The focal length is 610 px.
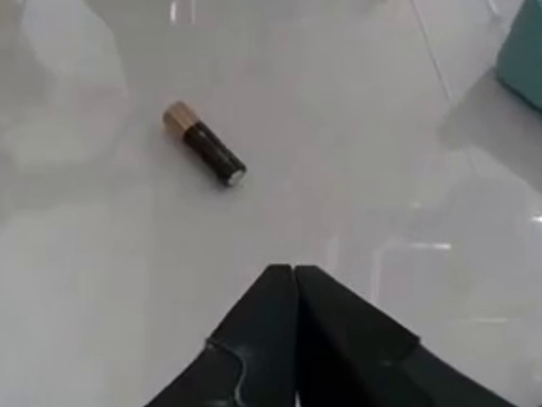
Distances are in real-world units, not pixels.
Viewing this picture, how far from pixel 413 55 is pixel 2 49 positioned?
0.245 metres

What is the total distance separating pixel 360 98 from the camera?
13.92 inches

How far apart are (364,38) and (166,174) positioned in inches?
6.97

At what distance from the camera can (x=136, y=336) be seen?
0.766 ft

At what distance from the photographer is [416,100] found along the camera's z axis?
0.366 meters

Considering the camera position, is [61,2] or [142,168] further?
[61,2]

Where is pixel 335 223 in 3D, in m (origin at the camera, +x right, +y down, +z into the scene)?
(0.030, 0.009, 0.293)

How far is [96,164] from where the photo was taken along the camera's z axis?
0.278m

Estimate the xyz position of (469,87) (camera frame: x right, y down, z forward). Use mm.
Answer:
(123, -72, 387)

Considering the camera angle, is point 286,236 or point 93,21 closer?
point 286,236

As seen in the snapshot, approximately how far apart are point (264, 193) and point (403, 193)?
0.074 metres

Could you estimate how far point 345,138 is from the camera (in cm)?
33.0

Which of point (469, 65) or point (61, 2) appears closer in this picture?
point (61, 2)

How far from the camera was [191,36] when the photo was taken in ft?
1.151

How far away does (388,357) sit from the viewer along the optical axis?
0.073 metres

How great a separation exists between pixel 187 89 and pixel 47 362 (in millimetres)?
163

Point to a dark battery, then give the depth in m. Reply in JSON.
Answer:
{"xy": [206, 146], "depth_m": 0.285}

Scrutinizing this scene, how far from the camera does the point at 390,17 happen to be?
1.360 ft
